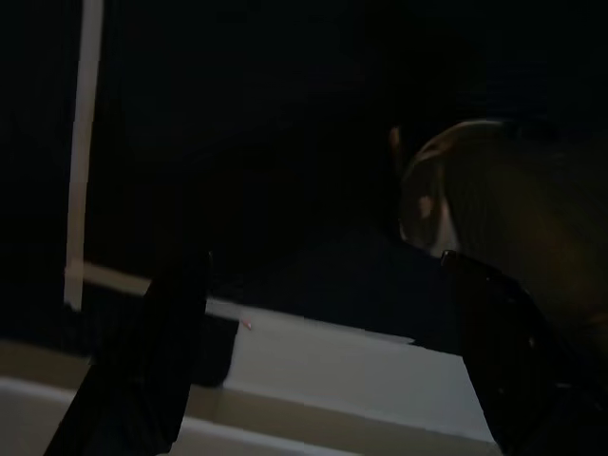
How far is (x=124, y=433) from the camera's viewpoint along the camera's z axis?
6.2cm

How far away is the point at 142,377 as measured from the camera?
6.4cm

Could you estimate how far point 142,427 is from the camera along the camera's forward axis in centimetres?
6.6
